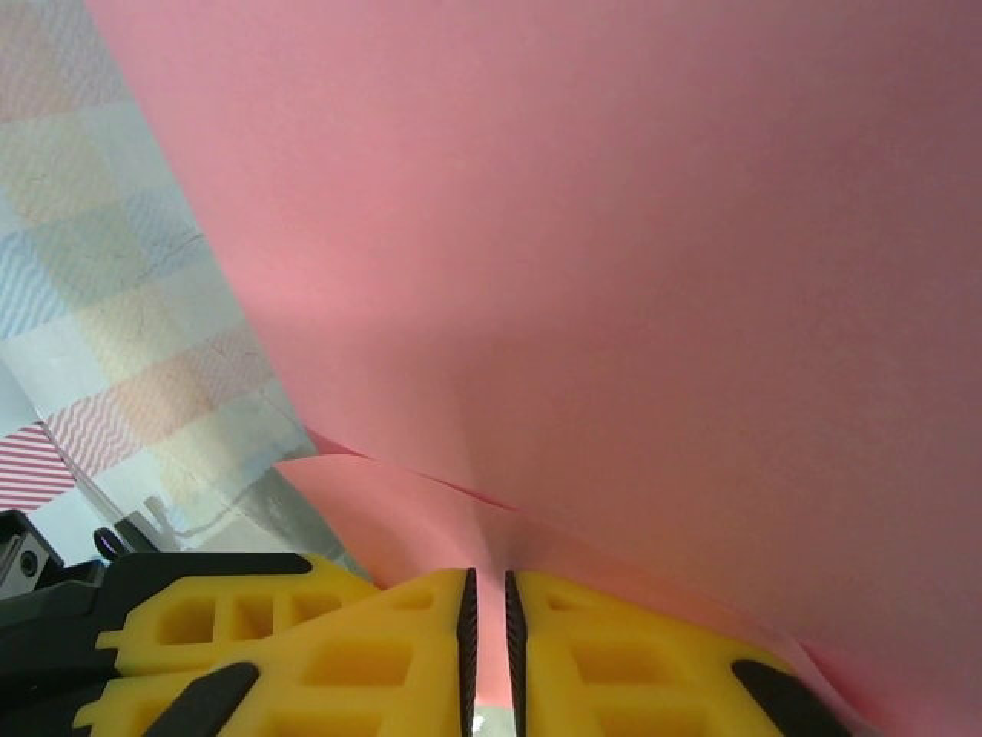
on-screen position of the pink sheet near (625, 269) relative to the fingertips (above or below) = above
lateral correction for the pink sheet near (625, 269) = 11 millimetres to the right
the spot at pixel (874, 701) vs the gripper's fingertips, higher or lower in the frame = lower
